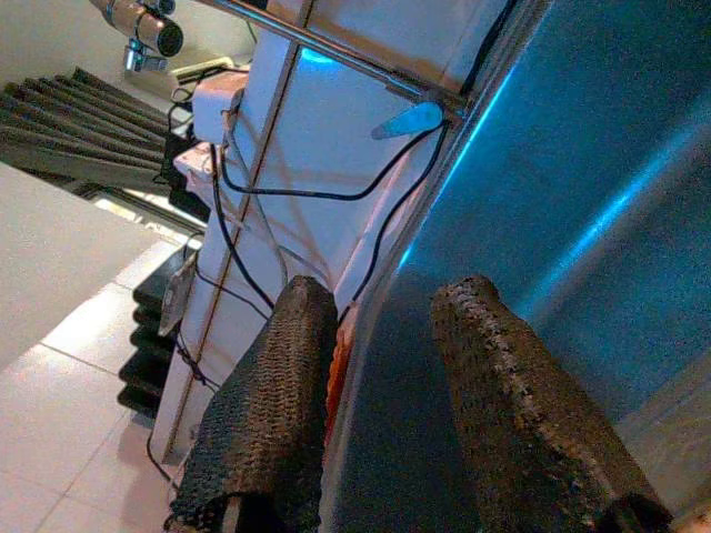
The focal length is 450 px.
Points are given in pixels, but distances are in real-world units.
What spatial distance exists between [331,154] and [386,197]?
0.084 m

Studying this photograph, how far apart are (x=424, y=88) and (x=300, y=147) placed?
16.3 centimetres

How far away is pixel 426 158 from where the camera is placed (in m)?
0.505

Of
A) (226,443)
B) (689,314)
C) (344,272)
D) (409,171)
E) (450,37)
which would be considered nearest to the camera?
(226,443)

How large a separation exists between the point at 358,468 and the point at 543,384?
320mm

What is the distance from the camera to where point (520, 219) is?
1.410ft

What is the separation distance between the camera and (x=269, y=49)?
18.37 inches

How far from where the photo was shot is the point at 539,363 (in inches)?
2.71

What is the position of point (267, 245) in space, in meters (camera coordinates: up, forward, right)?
(0.019, 0.603, -0.119)

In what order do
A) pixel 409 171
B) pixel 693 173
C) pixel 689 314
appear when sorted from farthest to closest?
1. pixel 409 171
2. pixel 693 173
3. pixel 689 314

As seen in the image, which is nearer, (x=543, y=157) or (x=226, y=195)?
(x=543, y=157)

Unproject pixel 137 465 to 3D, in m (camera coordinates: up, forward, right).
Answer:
(-0.433, 0.927, -0.457)

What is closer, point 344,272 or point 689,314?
point 689,314

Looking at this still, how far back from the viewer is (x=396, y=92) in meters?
0.443

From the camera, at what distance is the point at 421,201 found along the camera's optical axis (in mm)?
479

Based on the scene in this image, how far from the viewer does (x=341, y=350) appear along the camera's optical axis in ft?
1.628

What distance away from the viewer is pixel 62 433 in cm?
92.6

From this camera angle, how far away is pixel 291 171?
0.542 m

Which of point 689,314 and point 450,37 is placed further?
point 450,37

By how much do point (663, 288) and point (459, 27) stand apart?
1.014ft

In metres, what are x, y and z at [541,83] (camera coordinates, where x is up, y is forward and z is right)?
(0.147, 0.370, 0.156)

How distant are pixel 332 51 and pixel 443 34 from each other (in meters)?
0.118

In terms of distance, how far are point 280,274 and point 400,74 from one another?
0.315 m
